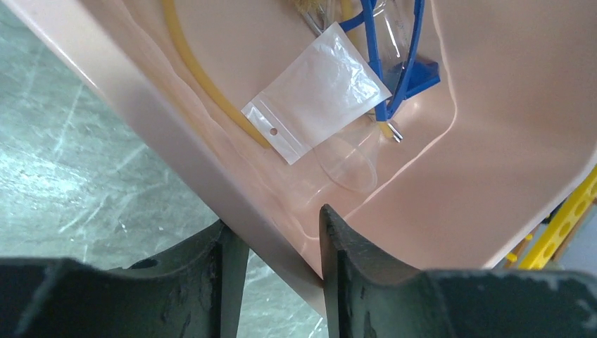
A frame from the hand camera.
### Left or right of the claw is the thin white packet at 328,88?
right

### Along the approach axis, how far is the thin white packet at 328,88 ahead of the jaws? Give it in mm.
95 mm

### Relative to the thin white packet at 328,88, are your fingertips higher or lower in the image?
lower

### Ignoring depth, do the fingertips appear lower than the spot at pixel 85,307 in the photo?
no

